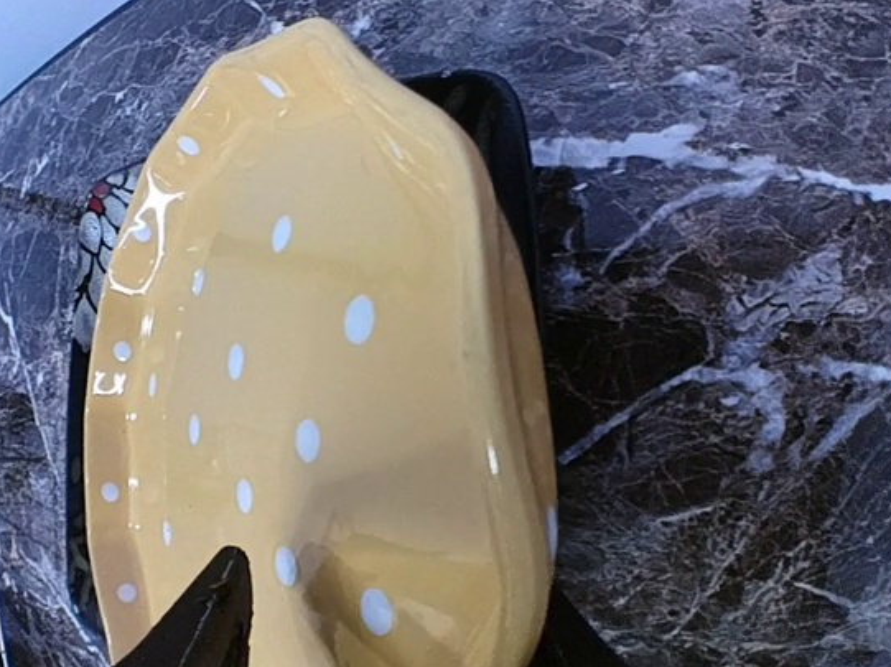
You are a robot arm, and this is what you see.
Question: Is the arm lined up on the yellow plate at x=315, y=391, give or take 9.9 millimeters?
Answer: no

Question: How far away along the pointing direction is the yellow plate from the gripper fingertips? Answer in mm. Number only.
Answer: 37

